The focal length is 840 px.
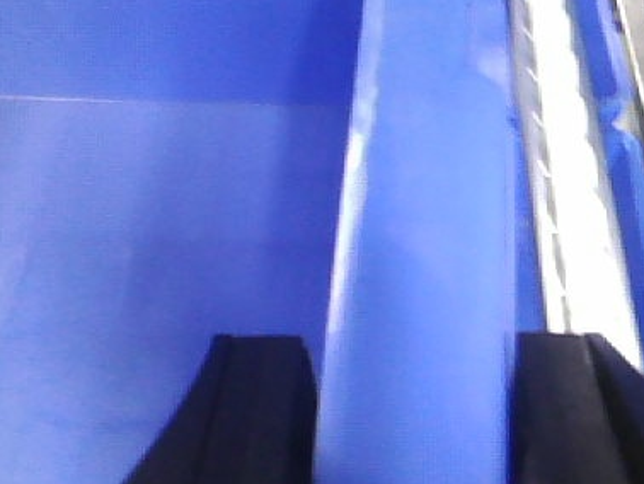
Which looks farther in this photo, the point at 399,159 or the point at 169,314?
the point at 169,314

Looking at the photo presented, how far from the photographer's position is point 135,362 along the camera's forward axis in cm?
28.3

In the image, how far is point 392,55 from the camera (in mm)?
122

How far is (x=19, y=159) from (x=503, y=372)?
26.0 centimetres

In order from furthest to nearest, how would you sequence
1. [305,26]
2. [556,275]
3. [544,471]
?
1. [556,275]
2. [305,26]
3. [544,471]

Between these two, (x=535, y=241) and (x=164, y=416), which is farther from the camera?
(x=535, y=241)

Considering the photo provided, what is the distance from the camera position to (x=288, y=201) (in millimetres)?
300

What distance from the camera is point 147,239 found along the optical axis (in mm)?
300

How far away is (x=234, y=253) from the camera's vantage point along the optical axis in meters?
0.29

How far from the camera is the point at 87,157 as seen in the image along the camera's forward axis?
0.32 metres

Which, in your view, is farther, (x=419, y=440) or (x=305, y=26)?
(x=305, y=26)

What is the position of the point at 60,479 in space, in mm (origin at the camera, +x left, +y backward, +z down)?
(78, -270, 71)

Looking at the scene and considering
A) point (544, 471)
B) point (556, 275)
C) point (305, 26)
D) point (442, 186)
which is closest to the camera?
point (544, 471)

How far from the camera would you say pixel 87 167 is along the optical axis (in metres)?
0.32

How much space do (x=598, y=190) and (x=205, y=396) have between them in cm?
38.2

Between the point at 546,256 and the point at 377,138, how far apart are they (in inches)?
12.28

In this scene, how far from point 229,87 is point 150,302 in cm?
8.2

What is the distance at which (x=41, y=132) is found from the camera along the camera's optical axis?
1.056 ft

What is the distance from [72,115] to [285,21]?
0.330 feet

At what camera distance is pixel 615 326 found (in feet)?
1.29

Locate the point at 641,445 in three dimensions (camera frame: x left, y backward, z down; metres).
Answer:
(-0.033, -0.086, 0.021)

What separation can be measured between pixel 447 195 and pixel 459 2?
3.6 cm

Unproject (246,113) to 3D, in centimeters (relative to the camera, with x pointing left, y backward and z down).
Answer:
(2.9, -31.5, -4.9)
